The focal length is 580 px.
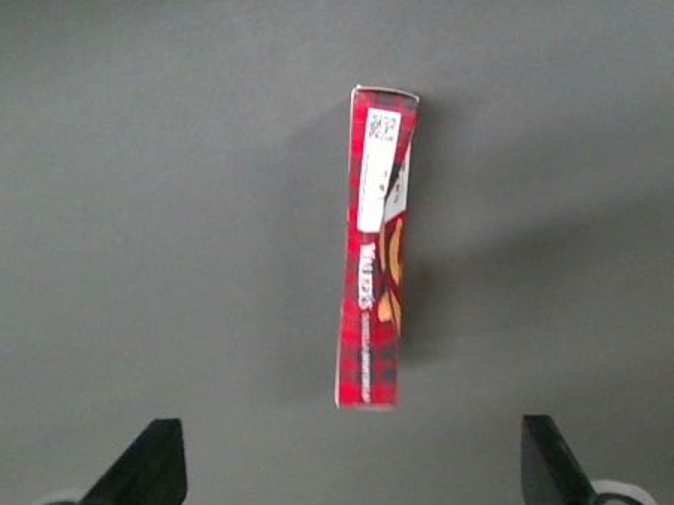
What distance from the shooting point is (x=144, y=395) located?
0.533 meters

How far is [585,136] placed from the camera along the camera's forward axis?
43.2cm

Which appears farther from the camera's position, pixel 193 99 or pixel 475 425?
pixel 475 425

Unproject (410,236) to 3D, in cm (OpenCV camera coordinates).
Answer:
(6.0, -1.3, 46.8)

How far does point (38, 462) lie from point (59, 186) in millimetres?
263

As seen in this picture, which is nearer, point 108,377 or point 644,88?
point 644,88

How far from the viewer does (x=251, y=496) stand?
55.3cm

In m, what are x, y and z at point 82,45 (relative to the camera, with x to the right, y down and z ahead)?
(-0.191, -0.157, 0.452)

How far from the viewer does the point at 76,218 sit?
492 mm

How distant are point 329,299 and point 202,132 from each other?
16.9 cm

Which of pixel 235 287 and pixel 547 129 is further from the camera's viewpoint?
pixel 235 287

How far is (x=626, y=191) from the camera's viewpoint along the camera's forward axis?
44.0 centimetres

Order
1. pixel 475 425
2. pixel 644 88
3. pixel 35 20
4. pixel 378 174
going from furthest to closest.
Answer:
pixel 475 425, pixel 35 20, pixel 644 88, pixel 378 174

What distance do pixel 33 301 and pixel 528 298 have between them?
418mm

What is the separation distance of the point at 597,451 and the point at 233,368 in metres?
0.333

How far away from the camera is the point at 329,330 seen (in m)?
0.499

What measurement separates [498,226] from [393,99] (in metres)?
0.170

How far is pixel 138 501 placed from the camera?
12.8 centimetres

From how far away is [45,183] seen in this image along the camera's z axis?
486 mm

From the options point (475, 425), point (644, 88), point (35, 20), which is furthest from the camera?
point (475, 425)

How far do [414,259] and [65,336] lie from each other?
309mm

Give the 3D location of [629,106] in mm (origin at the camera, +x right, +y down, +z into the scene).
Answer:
(225, -112, 422)

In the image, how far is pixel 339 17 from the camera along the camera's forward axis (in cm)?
42.6
